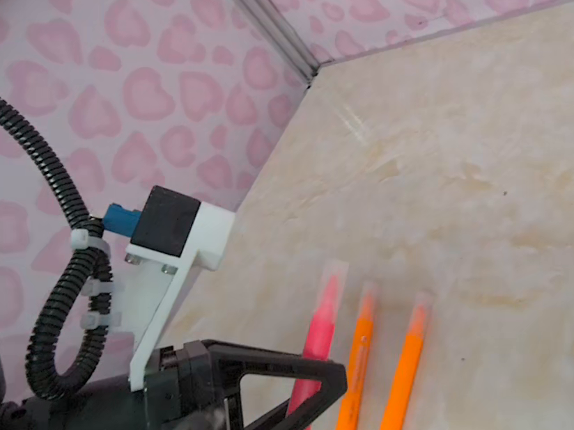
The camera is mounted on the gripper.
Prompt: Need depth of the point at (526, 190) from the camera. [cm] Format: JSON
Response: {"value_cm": 37.7}

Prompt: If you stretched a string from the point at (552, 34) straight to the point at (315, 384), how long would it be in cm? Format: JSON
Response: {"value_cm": 42.7}

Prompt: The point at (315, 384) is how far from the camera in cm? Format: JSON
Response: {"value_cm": 28.2}

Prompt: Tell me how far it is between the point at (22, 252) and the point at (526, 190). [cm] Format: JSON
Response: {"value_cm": 59.7}

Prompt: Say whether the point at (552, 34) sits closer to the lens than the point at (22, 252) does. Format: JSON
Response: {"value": true}

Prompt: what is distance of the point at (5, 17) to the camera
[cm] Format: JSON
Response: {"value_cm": 64.2}

